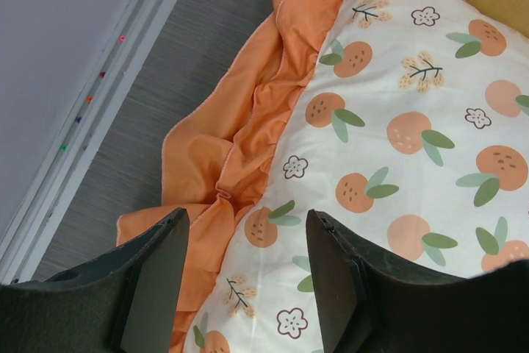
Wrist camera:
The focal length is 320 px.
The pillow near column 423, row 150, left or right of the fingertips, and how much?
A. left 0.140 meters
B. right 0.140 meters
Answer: B
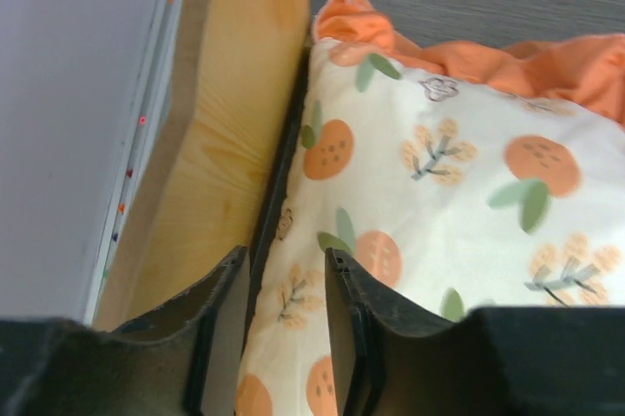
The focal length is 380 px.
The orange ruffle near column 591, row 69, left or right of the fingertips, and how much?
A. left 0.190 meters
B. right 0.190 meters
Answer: B
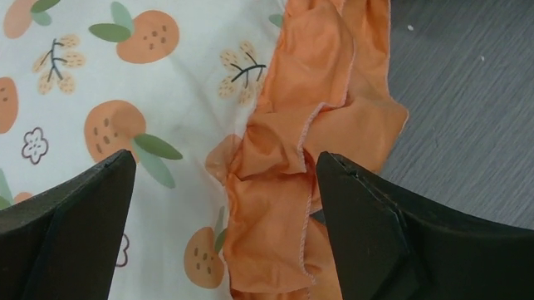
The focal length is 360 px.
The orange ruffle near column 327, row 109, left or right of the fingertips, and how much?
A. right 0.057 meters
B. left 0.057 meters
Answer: A
